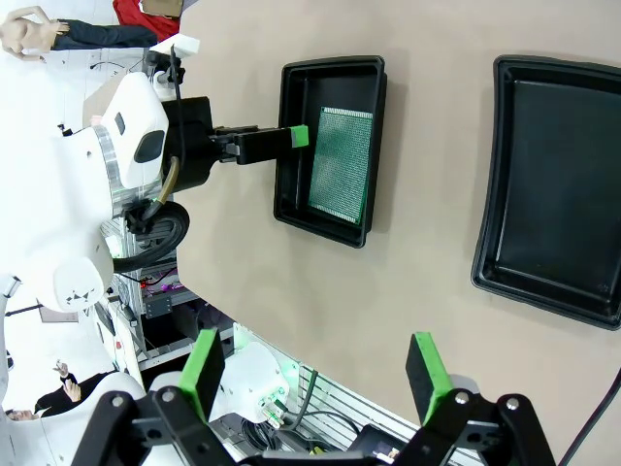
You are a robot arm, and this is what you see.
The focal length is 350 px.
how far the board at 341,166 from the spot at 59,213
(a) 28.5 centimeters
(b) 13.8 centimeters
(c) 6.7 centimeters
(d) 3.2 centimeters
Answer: (a) 28.5 centimeters
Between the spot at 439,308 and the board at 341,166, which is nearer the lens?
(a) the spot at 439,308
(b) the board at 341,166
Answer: (a) the spot at 439,308
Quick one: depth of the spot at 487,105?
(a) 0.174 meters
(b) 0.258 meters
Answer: (b) 0.258 meters
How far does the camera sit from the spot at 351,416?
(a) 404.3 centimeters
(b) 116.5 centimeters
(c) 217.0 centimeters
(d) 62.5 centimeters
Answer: (d) 62.5 centimeters
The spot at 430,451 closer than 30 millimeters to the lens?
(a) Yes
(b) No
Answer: (b) No
